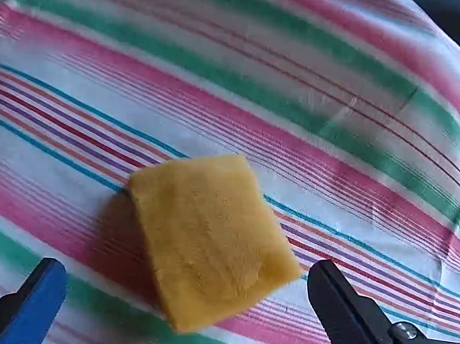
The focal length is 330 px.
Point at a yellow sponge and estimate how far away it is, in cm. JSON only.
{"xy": [219, 251], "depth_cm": 12.5}
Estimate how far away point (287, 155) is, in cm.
17.3
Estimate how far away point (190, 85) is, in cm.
17.7
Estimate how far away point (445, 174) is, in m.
0.166
